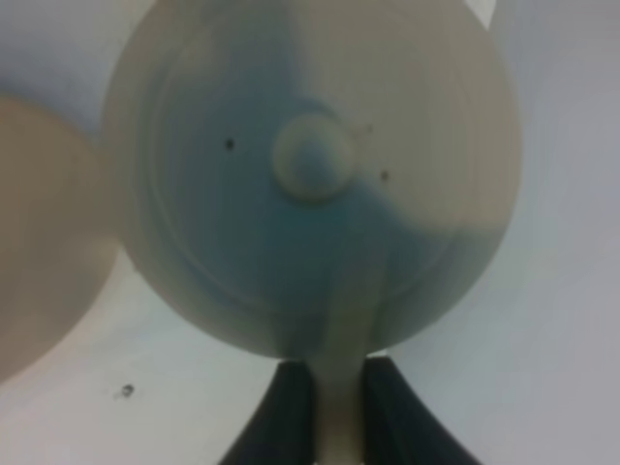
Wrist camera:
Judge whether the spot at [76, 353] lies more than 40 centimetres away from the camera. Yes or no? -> no
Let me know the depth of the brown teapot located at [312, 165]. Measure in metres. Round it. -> 0.17 metres, roughly.
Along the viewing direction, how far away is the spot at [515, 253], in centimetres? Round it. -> Somewhere near 36 centimetres.
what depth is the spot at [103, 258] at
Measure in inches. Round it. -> 8 inches from the camera.
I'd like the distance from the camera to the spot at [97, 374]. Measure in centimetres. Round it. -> Its depth is about 24 centimetres.
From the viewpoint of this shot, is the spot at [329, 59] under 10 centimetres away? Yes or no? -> no
